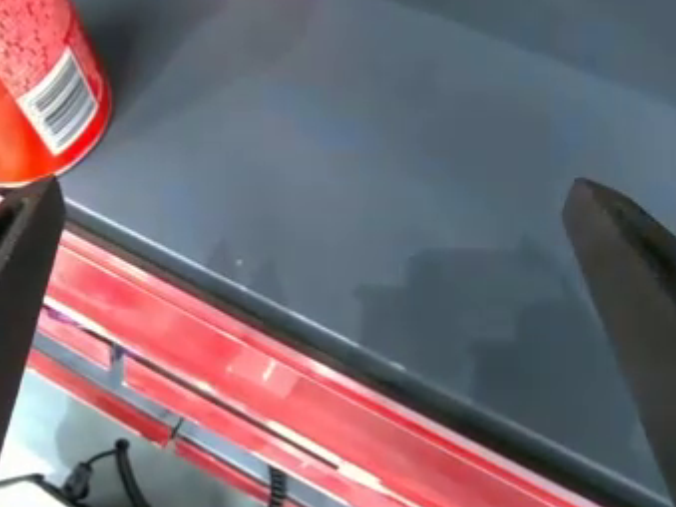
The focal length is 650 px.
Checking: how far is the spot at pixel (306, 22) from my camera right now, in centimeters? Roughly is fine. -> 26 cm
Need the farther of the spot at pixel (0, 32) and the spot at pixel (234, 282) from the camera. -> the spot at pixel (234, 282)
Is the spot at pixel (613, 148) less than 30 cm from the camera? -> yep
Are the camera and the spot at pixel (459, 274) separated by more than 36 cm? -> nope
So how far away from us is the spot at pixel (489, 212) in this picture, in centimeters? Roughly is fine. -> 23 cm
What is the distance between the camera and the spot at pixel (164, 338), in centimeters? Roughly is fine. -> 22 cm
